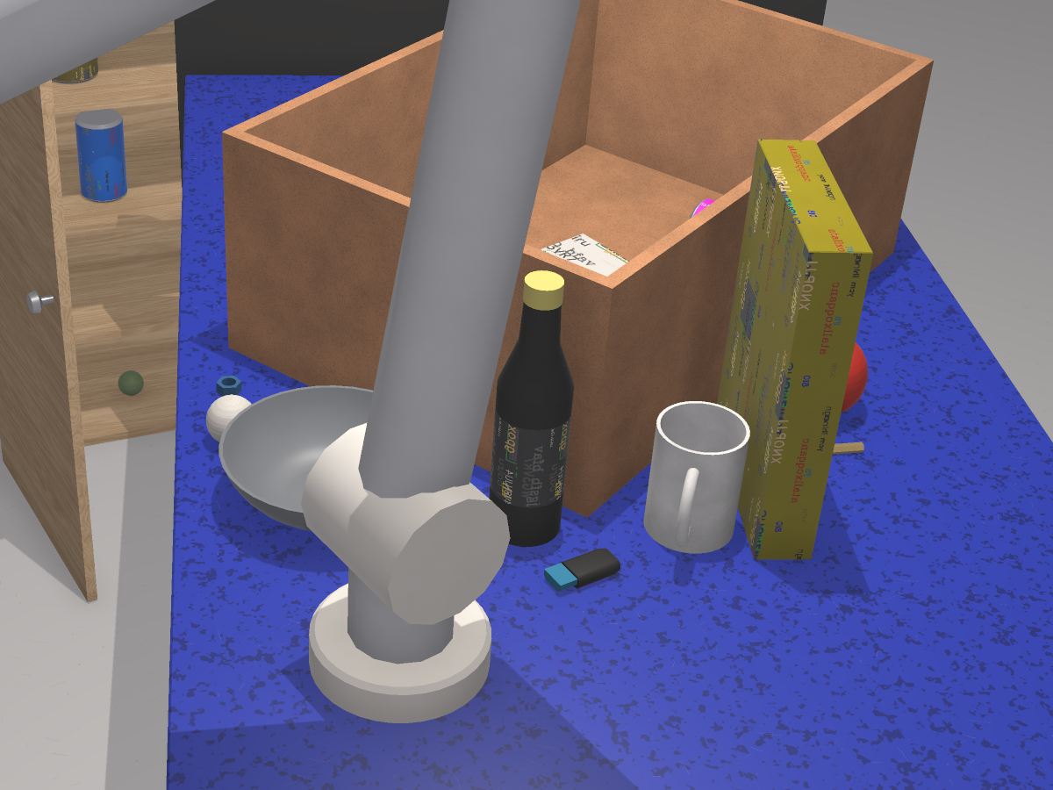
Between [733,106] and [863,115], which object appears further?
[733,106]

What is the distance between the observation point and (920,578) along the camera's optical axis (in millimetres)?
1418

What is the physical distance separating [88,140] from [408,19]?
0.587 m

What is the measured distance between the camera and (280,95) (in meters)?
2.100

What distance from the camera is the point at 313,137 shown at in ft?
5.247

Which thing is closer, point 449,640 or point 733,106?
point 449,640

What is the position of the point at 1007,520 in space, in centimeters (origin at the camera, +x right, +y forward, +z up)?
(40.9, 149.0, -10.7)

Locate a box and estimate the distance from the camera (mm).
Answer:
(791,341), 1309 mm

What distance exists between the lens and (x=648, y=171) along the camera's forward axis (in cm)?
199.0

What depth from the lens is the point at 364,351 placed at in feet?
5.003

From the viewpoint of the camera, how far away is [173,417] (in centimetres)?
272.8

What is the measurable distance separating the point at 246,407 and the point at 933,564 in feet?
1.924

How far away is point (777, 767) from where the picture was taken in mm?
1231

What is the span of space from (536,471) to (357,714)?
24.9 centimetres

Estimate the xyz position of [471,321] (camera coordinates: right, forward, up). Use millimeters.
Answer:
(-35, 1109, 46)

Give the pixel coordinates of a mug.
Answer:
(696, 479)

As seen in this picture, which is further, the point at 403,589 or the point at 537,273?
the point at 537,273

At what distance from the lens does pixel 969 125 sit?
3880 mm

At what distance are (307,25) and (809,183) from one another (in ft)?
3.106
